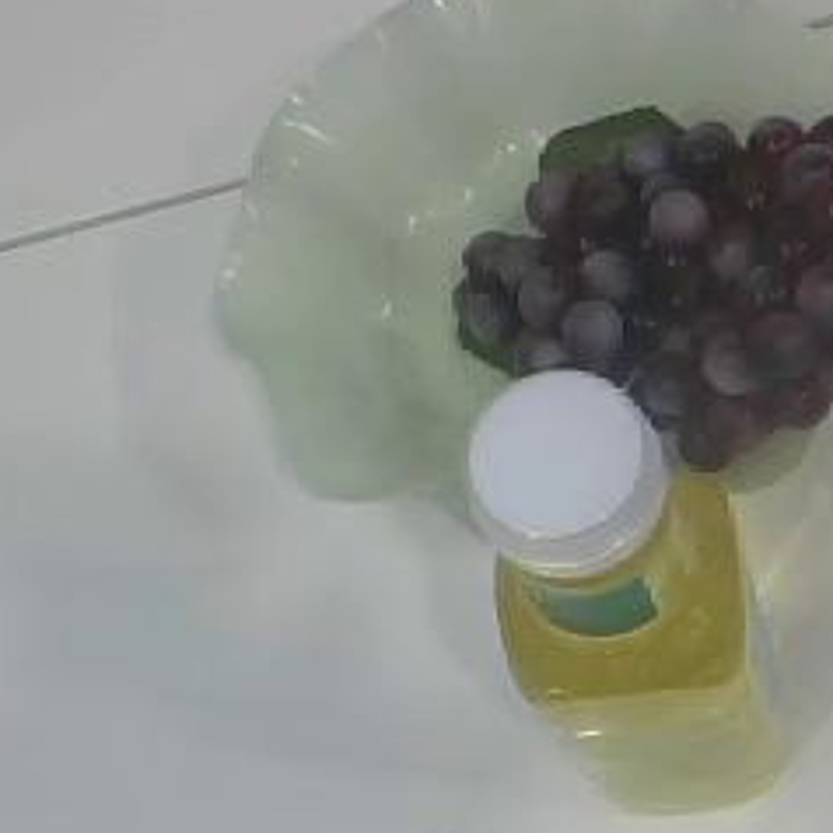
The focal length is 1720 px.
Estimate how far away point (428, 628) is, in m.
0.565
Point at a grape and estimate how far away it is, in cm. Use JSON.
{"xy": [677, 215], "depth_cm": 51.4}
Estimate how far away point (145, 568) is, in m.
0.591
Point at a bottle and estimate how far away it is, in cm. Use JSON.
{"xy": [621, 582], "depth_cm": 37.5}
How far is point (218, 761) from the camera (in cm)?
56.0
